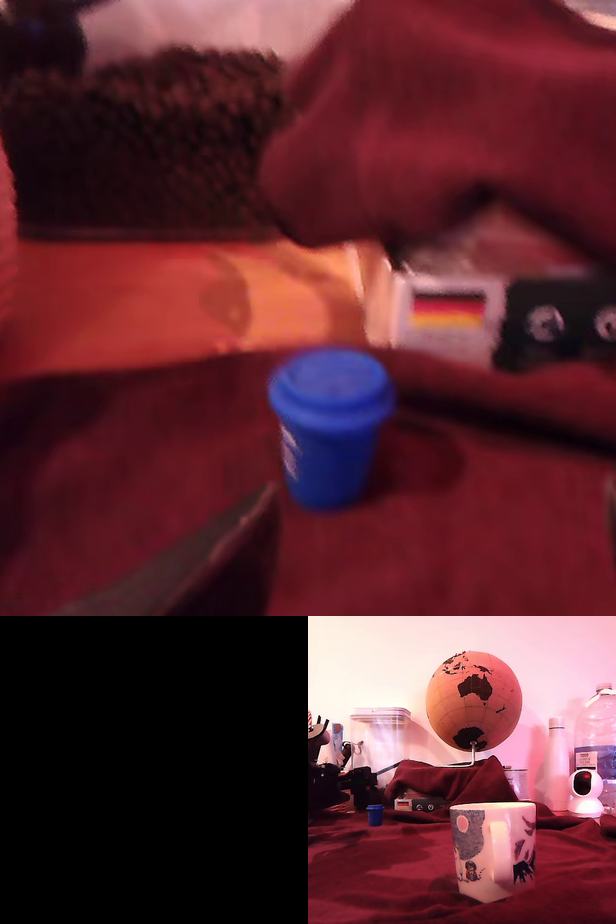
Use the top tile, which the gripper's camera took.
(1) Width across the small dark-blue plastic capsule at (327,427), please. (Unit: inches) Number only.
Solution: 1.2
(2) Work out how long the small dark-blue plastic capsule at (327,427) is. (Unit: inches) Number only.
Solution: 1.8
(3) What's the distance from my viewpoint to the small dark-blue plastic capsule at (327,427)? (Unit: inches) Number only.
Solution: 7.7
